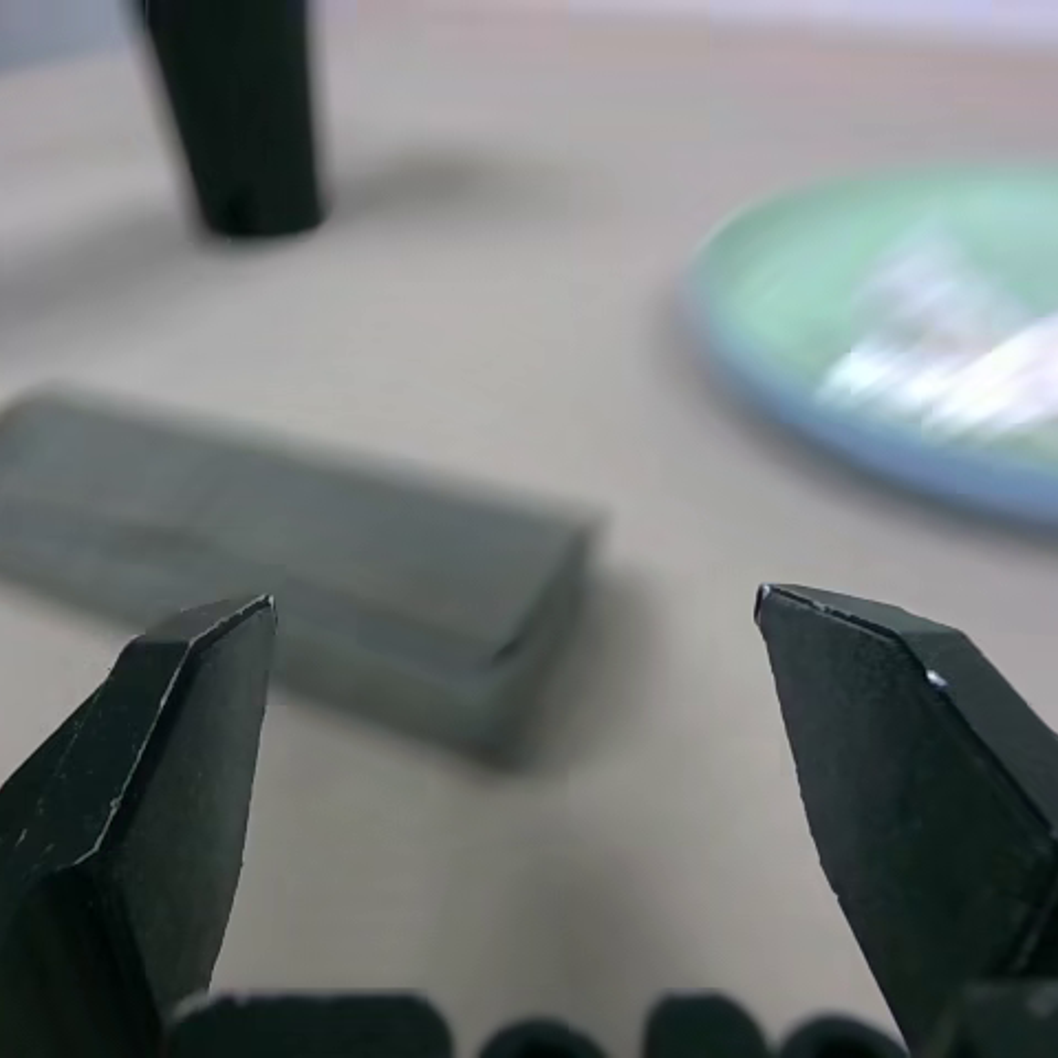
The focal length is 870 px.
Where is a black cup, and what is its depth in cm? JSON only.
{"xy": [234, 113], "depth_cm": 33.6}
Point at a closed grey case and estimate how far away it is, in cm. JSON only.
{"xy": [254, 563], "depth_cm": 16.4}
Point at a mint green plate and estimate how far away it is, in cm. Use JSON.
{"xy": [803, 270], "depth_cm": 27.6}
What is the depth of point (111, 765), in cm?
6.5
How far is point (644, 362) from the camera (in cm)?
26.4
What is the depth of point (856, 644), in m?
0.08
